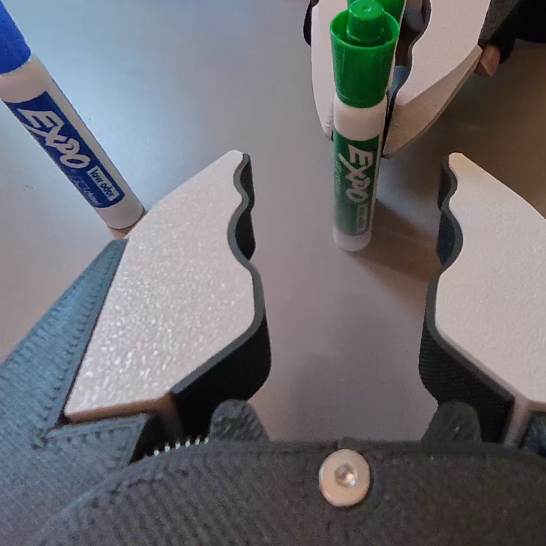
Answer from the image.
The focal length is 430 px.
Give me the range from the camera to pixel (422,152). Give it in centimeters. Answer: 22.1 centimeters
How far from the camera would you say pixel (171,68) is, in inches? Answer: 10.8 inches
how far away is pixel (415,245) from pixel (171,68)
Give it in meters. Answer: 0.196 meters
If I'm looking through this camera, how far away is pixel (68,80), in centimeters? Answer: 27.9 centimeters
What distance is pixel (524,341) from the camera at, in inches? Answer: 2.7 inches
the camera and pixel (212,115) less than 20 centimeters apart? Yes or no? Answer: no
